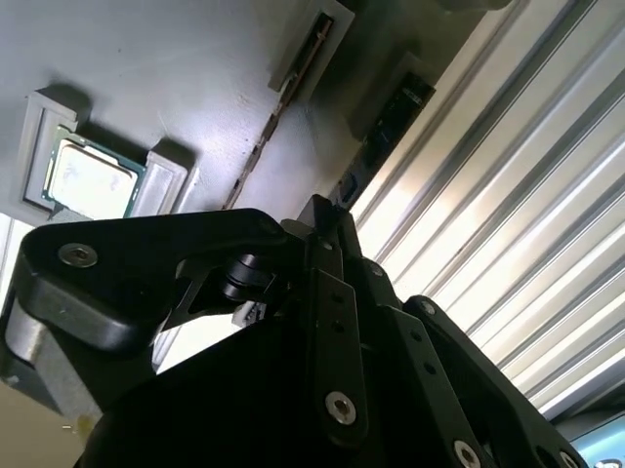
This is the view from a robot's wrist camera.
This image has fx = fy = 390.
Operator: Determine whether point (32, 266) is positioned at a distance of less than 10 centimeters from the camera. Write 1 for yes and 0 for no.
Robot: 1
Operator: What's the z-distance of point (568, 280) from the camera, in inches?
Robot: 8.5
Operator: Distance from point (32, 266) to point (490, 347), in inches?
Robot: 9.8
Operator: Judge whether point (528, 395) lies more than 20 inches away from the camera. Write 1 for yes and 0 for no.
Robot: 0
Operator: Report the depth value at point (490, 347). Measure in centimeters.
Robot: 24.3
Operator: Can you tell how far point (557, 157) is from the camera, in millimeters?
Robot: 180
